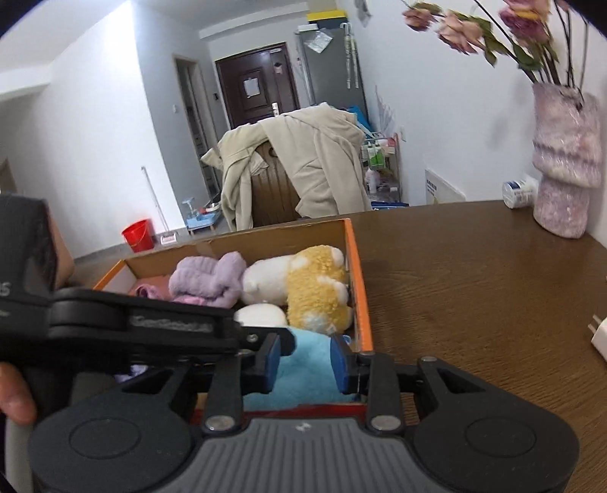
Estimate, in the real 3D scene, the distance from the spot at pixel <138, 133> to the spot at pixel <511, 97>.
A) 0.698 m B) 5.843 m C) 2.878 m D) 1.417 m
C

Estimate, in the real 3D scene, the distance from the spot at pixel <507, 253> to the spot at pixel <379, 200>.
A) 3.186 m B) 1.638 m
B

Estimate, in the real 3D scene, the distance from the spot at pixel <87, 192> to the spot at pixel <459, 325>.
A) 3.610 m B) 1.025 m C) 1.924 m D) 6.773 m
A

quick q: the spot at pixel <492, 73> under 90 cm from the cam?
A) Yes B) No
A

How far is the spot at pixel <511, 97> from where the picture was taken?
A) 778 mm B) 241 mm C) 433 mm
C

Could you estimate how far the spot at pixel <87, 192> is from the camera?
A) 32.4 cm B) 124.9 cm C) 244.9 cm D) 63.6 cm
C

